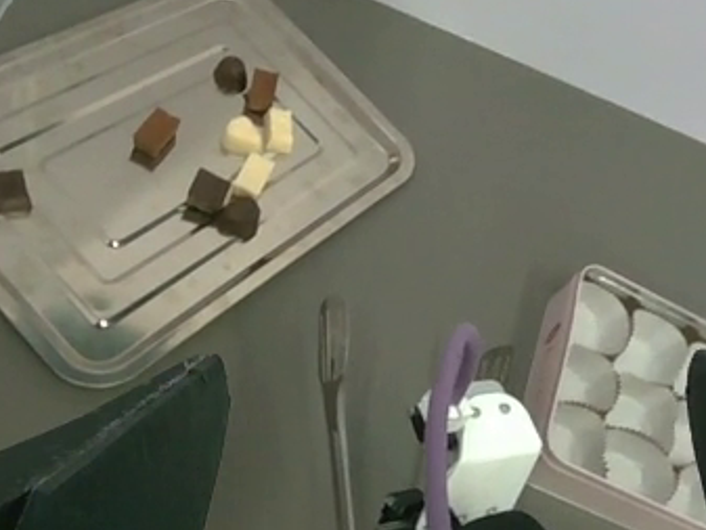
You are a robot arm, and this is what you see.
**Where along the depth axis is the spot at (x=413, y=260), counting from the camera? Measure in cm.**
68.1 cm.

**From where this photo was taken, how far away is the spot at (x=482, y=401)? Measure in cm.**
40.5 cm.

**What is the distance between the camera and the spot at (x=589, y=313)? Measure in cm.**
68.2 cm.

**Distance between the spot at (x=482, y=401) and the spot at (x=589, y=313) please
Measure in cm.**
31.0 cm.

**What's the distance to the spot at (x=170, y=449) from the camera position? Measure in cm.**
12.5 cm.

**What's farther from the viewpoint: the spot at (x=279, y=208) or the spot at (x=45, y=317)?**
The spot at (x=279, y=208).

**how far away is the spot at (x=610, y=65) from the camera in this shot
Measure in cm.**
82.7 cm.

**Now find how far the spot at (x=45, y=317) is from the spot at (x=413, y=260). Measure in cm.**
28.0 cm.

